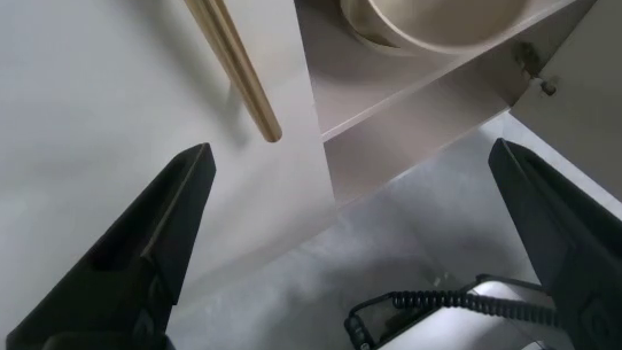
Give the depth of the smaller bowl at (x=355, y=17) relative to the camera. Give it in mm. Roughly is fine. Write numbers in words.
Answer: three hundred eighty-four millimetres
How far is the point at (x=397, y=118) from where the picture was taken (mm)? Roughly is fine. Write numbers in words.
Answer: six hundred sixty-five millimetres
The point at (x=381, y=59) vs the point at (x=417, y=204): is the first one nearer the camera?
Answer: yes
I'd like the distance from the camera to the point at (x=63, y=123). Give it in mm. Roughly is fine. Write numbers in words.
Answer: one hundred seventy-three millimetres
